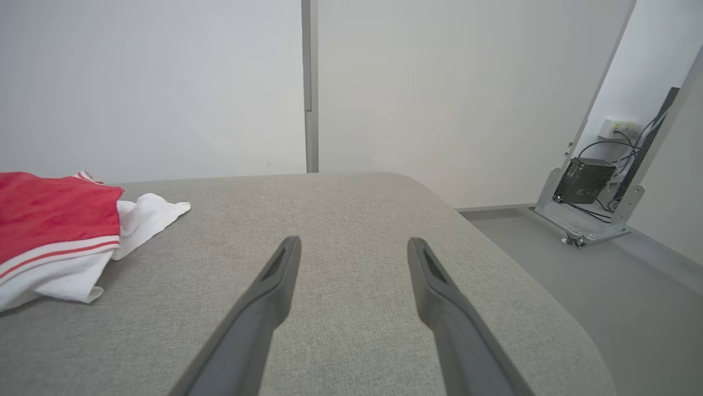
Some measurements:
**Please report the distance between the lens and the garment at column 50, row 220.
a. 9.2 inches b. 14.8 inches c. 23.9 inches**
a

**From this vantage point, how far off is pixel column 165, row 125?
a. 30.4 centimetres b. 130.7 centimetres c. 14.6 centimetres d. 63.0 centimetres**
d

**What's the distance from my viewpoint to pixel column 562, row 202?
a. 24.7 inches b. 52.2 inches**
b

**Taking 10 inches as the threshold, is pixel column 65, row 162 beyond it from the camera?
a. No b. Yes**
b

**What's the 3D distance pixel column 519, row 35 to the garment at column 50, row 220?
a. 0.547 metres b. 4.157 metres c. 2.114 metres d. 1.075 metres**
d

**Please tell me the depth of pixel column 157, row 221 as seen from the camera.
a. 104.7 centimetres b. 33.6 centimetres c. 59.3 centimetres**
b

